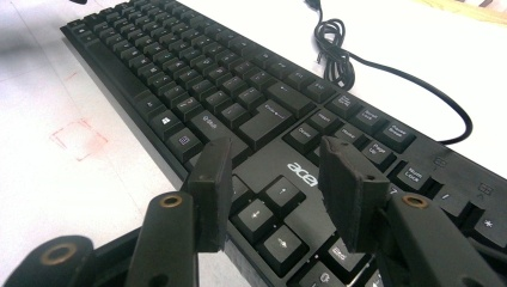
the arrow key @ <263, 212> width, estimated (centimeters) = 1.7
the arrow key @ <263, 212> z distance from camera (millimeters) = 130
